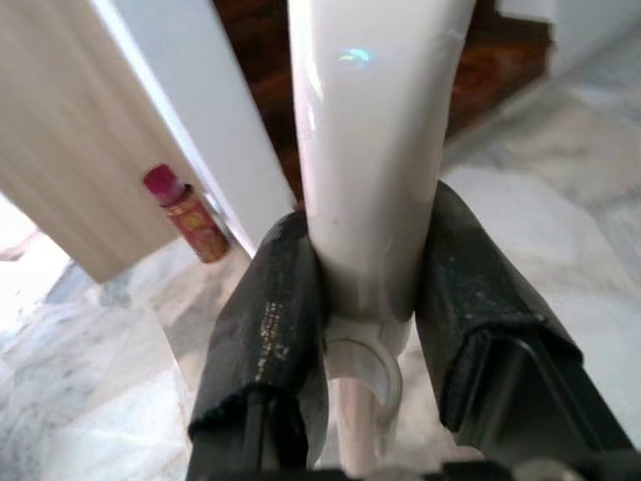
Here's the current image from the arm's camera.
As far as I can tell, the red-capped can seen at <187, 214> is 1088 millimeters from the camera.
Measured point to point, the red-capped can seen at <187, 214> and the white wall seen at <189, 118> are 363 millimeters apart.
The surface at <37, 444> appears at a camera distance of 958 millimeters.
The camera is separated from the white wall seen at <189, 118> by 780 millimeters.
